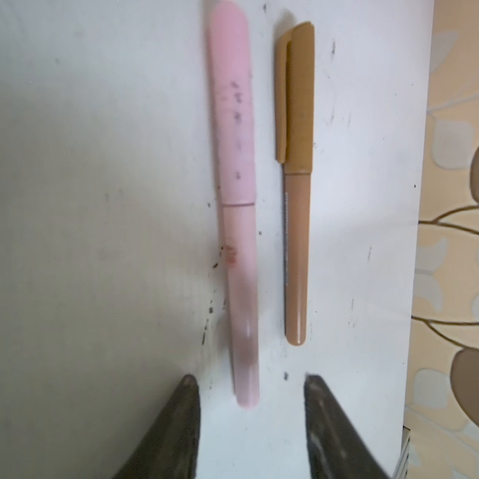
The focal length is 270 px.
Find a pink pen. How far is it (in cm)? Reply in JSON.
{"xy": [228, 28], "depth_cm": 8.7}
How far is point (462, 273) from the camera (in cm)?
37.7
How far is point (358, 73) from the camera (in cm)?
17.7
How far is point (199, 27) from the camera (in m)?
0.087
